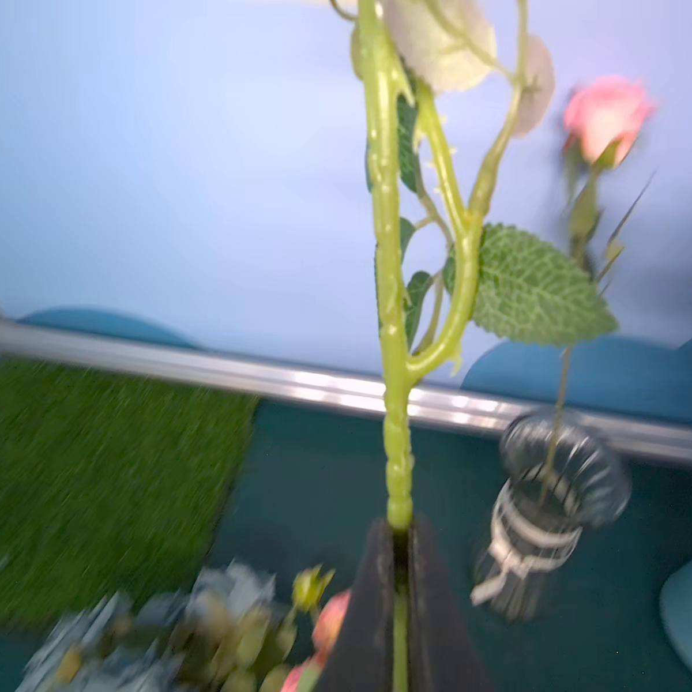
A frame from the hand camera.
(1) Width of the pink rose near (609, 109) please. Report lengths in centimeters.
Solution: Edge to edge, the pink rose near (609, 109) spans 5.5 centimeters.
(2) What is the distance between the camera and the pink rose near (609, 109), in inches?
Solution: The distance from the camera to the pink rose near (609, 109) is 11.1 inches.
